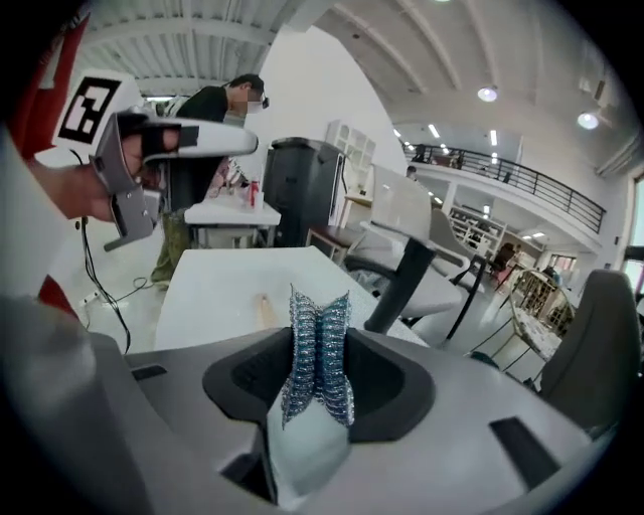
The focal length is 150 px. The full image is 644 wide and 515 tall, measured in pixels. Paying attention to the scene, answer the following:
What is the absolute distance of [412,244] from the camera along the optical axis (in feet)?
0.610

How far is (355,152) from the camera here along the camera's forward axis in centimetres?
234.9

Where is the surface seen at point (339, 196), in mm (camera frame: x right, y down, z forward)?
(155, -528, 1317)

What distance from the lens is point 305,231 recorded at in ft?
3.999

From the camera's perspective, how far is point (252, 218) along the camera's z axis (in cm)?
71.1

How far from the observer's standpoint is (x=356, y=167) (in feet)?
8.238

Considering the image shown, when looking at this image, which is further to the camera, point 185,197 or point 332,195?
point 332,195

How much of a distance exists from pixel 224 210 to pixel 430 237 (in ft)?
3.980

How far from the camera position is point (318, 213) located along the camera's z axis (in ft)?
4.024

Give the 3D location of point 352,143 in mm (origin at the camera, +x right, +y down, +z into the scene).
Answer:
(518, -1916, 2232)

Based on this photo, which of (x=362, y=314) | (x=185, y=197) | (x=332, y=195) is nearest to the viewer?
(x=185, y=197)

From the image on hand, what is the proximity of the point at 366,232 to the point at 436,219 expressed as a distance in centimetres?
52.8

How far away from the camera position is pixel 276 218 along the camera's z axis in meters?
0.788

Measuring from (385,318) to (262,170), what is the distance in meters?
1.454

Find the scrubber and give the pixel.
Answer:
(318, 355)

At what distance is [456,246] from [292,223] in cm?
112.1

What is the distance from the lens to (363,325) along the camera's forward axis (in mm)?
282

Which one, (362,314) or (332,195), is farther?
(332,195)
